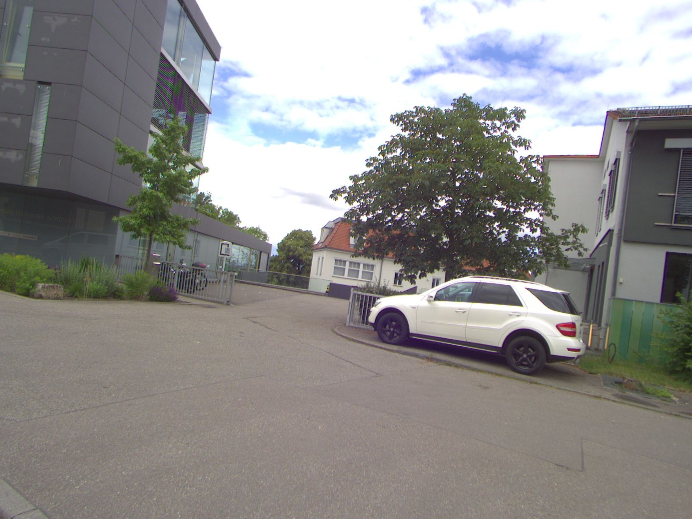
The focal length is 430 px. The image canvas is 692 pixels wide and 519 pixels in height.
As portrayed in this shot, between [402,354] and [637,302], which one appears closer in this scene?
[402,354]

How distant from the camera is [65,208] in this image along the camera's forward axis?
16759mm

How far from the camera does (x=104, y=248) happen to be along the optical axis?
1670 cm

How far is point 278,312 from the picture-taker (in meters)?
15.1

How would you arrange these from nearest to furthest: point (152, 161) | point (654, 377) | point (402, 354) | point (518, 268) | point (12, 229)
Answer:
point (402, 354) < point (654, 377) < point (518, 268) < point (152, 161) < point (12, 229)

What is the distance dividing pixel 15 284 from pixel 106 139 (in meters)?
6.85

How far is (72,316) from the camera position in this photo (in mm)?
7746

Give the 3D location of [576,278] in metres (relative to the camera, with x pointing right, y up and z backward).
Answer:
(12.40, -1.00, -22.90)

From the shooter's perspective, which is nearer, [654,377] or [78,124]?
[654,377]

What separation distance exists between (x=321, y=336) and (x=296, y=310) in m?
6.53

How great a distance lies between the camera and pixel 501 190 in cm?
1179

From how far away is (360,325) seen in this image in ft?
42.8

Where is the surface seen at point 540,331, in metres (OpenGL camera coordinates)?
(3.77, -1.34, -8.21)

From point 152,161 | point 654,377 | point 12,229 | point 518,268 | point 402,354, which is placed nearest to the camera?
point 402,354

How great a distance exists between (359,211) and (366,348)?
21.8 feet

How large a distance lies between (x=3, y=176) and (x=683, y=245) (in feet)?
71.4

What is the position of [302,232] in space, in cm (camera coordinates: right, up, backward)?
(-762, 439, -7418)

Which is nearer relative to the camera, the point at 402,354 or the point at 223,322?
the point at 402,354

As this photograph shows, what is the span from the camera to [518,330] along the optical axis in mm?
8517

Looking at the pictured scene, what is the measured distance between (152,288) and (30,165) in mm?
5813

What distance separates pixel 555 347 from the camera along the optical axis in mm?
8100

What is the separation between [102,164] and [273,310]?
7678 mm

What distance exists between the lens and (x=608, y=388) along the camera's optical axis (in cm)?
811
